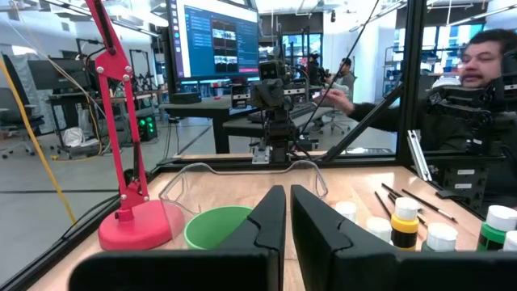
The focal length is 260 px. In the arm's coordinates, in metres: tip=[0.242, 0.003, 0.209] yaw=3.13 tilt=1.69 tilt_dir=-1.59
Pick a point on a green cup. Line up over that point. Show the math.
Green cup: pixel (211, 226)
Spot straight below the gripper: below the image
Gap right in the image ≈ -0.073 m
Gap up in the image ≈ 0.165 m
Image right, in the arm's axes = (cos(yaw), sin(yaw)) = (cos(3.13), sin(3.13)) = (-1.000, 0.012)
Image up, in the arm's axes = (-sin(yaw), cos(yaw)) = (-0.012, -1.000)
Move = gap right * image right + gap up * image up = -0.073 * (-1.000, 0.012) + 0.165 * (-0.012, -1.000) = (0.071, -0.166) m
Goal = tip + move = (0.242, 0.003) + (0.071, -0.166) = (0.313, -0.163) m
Distance to move = sqrt(0.071^2 + (-0.166)^2) = 0.181 m
Lined up before moving (within 0.02 m)? 0.181 >= 0.02, so no
